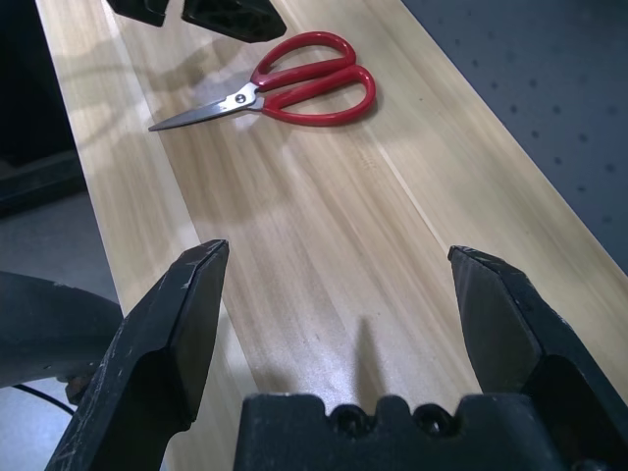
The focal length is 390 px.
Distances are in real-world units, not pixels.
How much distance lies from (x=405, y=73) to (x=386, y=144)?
7.4 centimetres

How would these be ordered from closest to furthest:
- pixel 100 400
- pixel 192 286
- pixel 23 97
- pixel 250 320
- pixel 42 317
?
1. pixel 100 400
2. pixel 192 286
3. pixel 250 320
4. pixel 42 317
5. pixel 23 97

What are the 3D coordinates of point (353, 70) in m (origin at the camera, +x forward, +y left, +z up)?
(0.292, -0.034, 0.124)

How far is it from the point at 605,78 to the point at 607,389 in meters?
0.212

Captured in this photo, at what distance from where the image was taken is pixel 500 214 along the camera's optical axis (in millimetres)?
252

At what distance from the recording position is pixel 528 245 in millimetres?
243

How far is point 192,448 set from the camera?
0.616 ft

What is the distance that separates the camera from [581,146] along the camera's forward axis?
9.33 inches

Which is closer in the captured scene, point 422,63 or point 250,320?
point 250,320

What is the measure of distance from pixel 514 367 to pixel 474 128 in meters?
0.237

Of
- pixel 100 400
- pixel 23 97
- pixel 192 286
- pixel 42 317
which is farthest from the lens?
pixel 23 97

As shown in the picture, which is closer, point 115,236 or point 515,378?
point 515,378

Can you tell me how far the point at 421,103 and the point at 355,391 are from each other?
210mm

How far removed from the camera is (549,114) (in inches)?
9.77

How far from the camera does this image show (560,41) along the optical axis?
225mm

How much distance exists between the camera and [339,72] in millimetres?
293

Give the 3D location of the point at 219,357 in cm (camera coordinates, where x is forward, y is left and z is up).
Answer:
(20.6, 4.7, -6.6)

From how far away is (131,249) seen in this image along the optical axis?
227 mm

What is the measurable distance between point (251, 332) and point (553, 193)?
21.9cm

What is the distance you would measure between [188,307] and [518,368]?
2.96 inches

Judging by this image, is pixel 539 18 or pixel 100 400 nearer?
pixel 100 400

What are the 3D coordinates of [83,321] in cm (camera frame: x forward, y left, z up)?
(33.6, 19.6, -7.6)

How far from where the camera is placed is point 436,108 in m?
0.290
